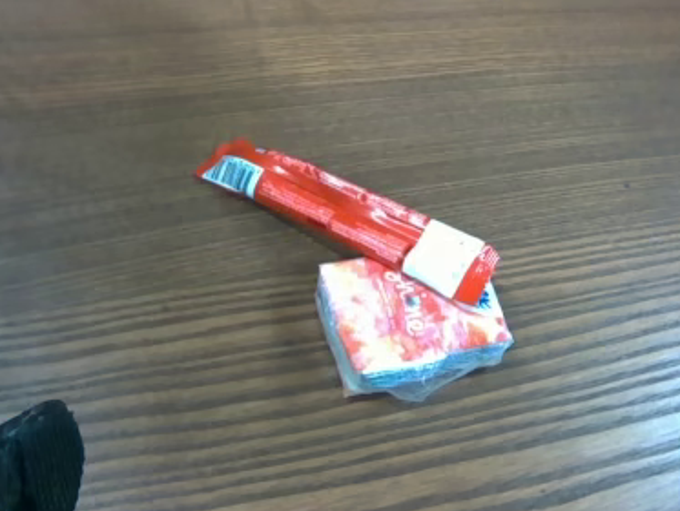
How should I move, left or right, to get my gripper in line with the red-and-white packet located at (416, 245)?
Right, no doubt.
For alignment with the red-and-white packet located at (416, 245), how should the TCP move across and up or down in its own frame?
Move the gripper 0.5 inches right and 1.9 inches down.
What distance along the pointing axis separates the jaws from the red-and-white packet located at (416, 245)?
Around 5.9 inches forward.
